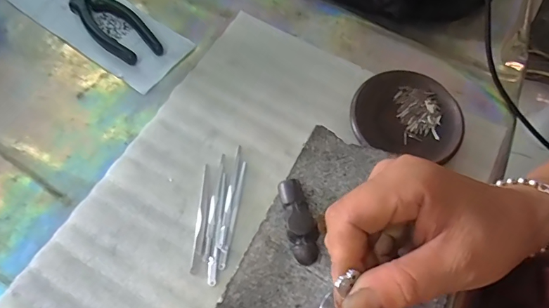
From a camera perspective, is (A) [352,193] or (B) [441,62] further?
(B) [441,62]

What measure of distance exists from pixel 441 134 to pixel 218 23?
277 millimetres

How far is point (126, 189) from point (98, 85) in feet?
0.420

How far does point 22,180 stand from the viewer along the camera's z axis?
0.386 metres

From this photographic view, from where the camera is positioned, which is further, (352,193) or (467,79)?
(467,79)

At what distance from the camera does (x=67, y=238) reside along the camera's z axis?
35.9cm

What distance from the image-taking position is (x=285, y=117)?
427mm

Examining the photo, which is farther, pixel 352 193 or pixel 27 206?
pixel 27 206

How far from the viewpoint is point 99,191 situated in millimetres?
379

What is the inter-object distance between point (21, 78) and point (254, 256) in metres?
0.324

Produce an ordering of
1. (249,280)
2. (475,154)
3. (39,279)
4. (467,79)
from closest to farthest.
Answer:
(249,280) → (39,279) → (475,154) → (467,79)

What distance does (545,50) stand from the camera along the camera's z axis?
3.739 ft

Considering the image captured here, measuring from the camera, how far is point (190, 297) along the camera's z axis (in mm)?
345

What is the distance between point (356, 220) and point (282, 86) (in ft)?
0.911

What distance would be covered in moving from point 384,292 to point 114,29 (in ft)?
1.391

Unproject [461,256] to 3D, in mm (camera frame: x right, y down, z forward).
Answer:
(85, 46, 183)

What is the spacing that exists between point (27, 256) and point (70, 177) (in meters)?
0.077

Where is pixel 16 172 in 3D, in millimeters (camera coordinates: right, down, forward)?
(-241, 18, 389)

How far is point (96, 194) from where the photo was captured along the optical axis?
377 millimetres

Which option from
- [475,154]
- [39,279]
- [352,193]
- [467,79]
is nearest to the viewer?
[352,193]

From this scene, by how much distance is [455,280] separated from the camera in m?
0.180

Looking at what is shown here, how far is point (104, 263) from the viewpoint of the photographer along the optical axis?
35.4 centimetres

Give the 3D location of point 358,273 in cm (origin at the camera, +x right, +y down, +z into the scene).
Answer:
(3.9, 5.6, 18.8)
